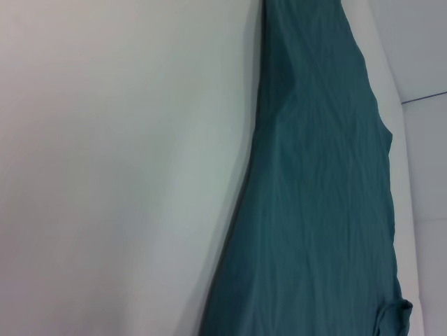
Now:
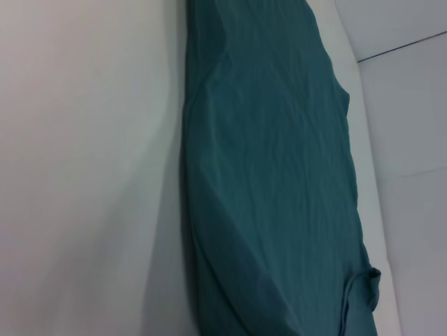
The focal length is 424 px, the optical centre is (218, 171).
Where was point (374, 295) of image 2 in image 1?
[404, 326]
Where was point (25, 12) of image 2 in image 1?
[158, 55]
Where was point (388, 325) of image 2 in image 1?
out of view
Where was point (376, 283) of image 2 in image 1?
[407, 315]
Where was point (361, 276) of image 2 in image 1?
[393, 306]
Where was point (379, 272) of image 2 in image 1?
[411, 305]
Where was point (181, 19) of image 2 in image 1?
[256, 62]
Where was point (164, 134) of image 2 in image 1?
[239, 154]
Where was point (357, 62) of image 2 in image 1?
[402, 103]
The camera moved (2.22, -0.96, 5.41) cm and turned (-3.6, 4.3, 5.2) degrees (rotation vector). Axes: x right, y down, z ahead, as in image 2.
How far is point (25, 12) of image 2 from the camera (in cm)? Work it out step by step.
Match in image 1: (158, 55)
Lens distortion: small
Corrected for the turn = (158, 55) rotated by (3.6, -4.3, -5.2) degrees = (112, 32)
Parallax in x = 112 - 25 = 87 px
Pixels from centre = 112 - 218 = -106 px
Depth = (focal length × move right - pixels from centre × move ahead) / parallax = (424 × 2.22 - (-106) × 5.41) / 87 = (941.28 - (-573.46)) / 87 = 1514.74 / 87 = 17.4 cm
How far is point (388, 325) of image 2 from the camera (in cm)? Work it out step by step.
Match in image 1: out of view, so can't triangulate
Depth ≈ 75.2 cm
